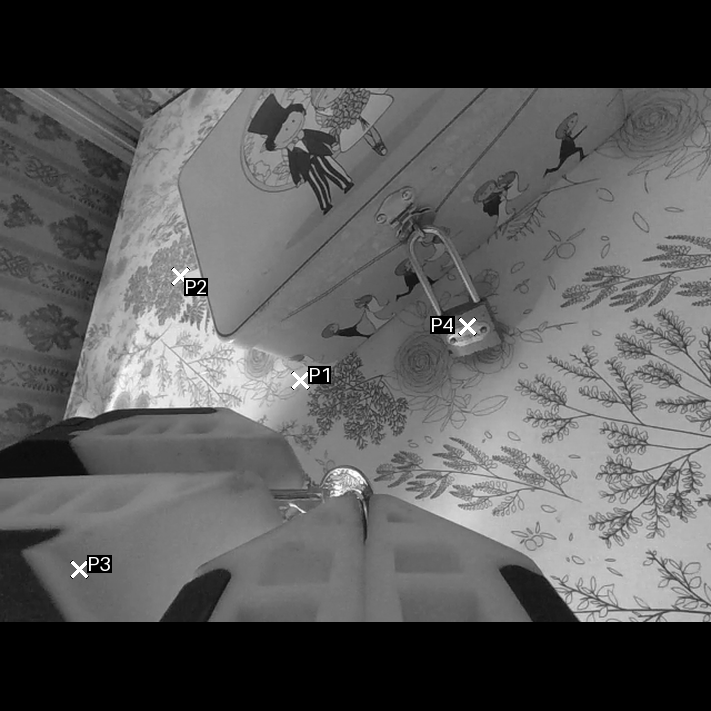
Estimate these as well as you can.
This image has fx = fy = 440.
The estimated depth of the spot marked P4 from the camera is 22.9 cm.
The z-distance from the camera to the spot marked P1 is 31.8 cm.
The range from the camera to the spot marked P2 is 46.2 cm.
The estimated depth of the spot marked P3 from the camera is 6.8 cm.
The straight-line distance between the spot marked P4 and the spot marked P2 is 34.7 cm.
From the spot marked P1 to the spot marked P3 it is 25.1 cm.
